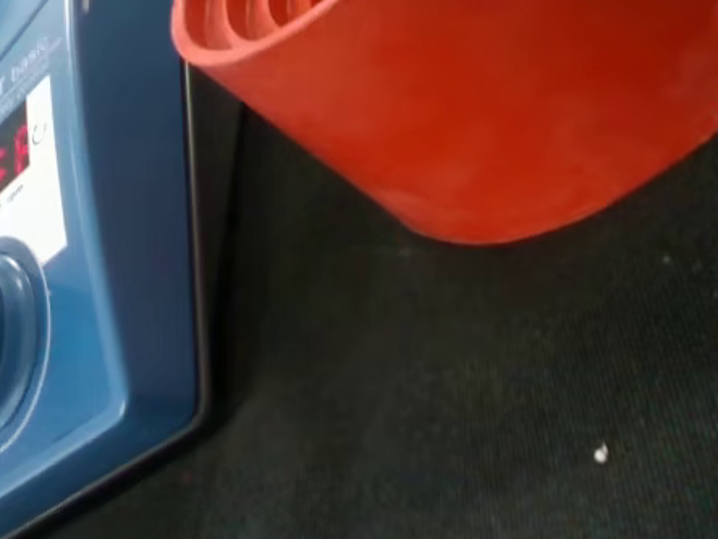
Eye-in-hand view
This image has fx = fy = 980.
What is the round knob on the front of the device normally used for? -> Adjusting a setting
Which is the more faraway one, pixel (679, 301) or pixel (101, 282)? -> Pixel (101, 282)
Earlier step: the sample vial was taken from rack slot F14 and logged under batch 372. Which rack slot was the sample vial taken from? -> The sample vial was taken from rack slot F14.
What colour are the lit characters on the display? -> Red
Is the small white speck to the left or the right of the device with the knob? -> Right
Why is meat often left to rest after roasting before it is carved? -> Resting helps the meat keep more of its juices when it is cut.
